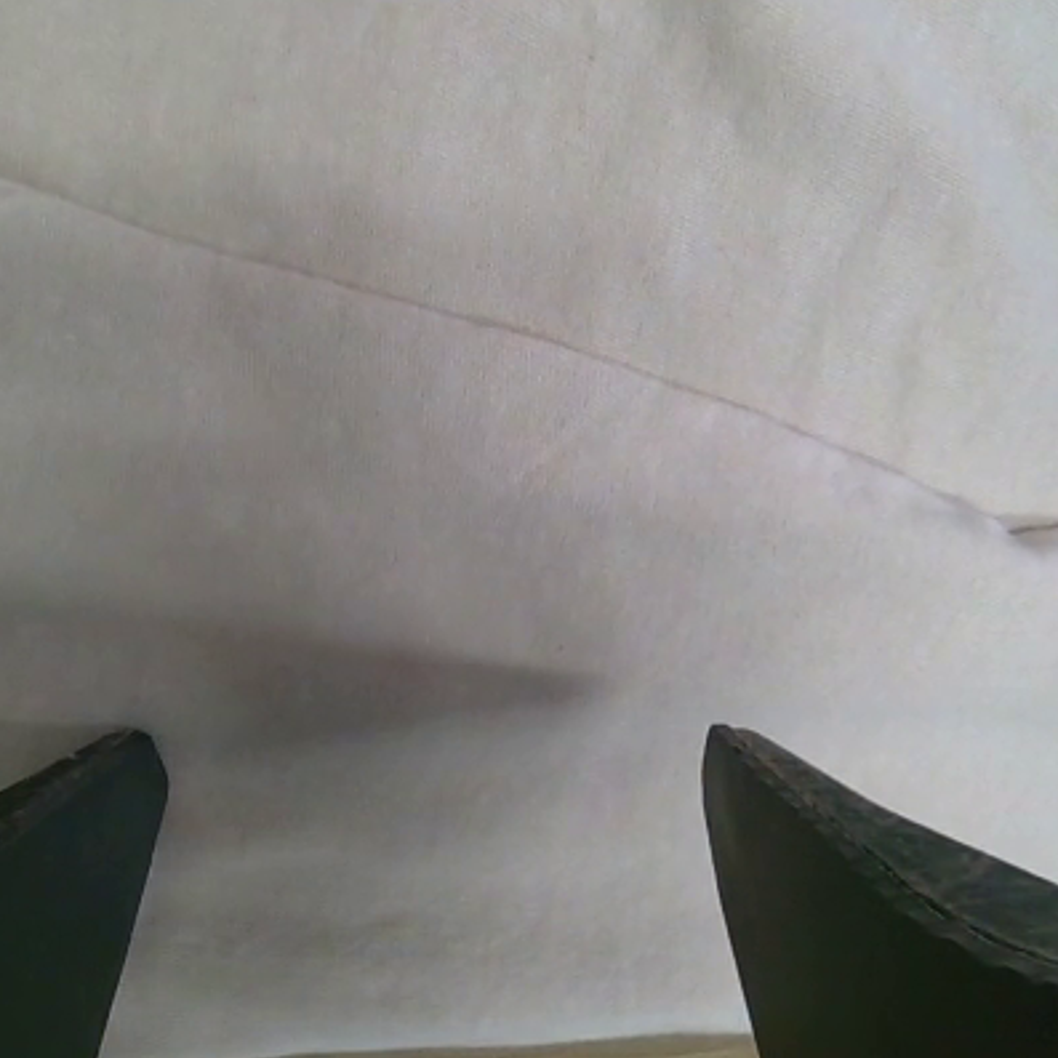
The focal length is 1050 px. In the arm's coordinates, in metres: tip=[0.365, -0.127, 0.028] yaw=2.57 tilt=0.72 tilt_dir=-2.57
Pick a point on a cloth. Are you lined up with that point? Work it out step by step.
Cloth: pixel (422, 401)
Where the gripper would land if lowered straight down: (400, 720)
Gap right in the image: about 0.004 m
Gap up in the image: about 0.048 m
Image right, in the arm's axes = (cos(yaw), sin(yaw)) = (cos(2.57), sin(2.57)) = (-0.841, 0.541)
Image up, in the arm's axes = (-sin(yaw), cos(yaw)) = (-0.541, -0.841)
Move = gap right * image right + gap up * image up = 0.004 * (-0.841, 0.541) + 0.048 * (-0.541, -0.841) = (-0.029, -0.038) m
New position = tip + move = (0.365, -0.127) + (-0.029, -0.038) = (0.336, -0.165) m
Length of the move = sqrt((-0.029)^2 + (-0.038)^2) = 0.048 m
Lined up (within 0.02 m)? 0.048 >= 0.02, so no
